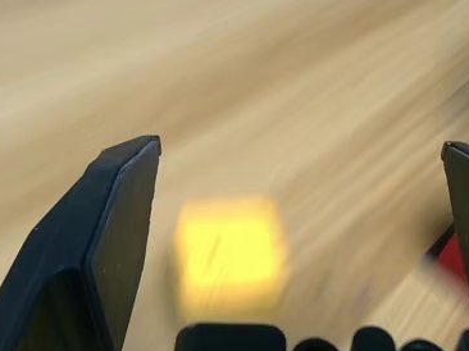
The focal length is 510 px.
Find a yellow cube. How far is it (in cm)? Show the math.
Pixel: (231, 249)
Edges: (176, 262), (286, 254)
Apparent span = sqrt((286 - 176)^2 + (262 - 254)^2) = 110 px
Actual span ≈ 4.2 cm
Distance = focal length * actual span / apparent span = 510 * 4.2 / 110 = 19.5 cm
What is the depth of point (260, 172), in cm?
27.7
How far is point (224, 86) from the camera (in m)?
0.327
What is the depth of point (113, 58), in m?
0.332
